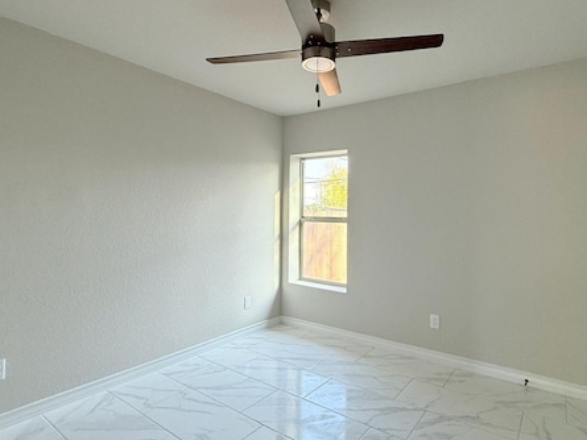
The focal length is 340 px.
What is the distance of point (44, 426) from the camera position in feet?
7.44

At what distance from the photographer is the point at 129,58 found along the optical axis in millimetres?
2685

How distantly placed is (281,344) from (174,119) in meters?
2.35

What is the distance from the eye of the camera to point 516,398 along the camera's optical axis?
7.75 ft

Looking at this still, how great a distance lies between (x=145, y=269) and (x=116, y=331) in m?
0.49

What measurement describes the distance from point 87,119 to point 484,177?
10.2 ft

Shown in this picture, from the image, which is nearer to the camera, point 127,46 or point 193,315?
point 127,46

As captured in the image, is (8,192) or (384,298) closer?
(8,192)

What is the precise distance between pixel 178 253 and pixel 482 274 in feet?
8.57

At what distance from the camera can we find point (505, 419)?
212 centimetres

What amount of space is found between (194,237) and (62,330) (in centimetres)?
116

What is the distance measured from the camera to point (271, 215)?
4.02m

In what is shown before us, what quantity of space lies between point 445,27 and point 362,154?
157 cm

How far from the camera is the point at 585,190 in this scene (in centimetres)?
228

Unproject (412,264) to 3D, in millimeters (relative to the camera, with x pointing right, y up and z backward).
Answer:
(1131, -409, -3152)

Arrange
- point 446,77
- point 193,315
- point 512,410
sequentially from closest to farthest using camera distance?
1. point 512,410
2. point 446,77
3. point 193,315

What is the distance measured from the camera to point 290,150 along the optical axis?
4.07 metres

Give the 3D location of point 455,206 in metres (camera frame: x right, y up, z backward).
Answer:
(1.43, 0.13, -2.87)

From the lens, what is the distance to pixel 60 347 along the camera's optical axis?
2.47 meters

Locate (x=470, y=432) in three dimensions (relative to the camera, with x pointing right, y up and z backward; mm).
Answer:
(1052, -1251, -2000)

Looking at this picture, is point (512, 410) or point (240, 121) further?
point (240, 121)

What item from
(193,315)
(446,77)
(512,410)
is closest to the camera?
(512,410)

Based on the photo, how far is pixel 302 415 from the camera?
2262mm
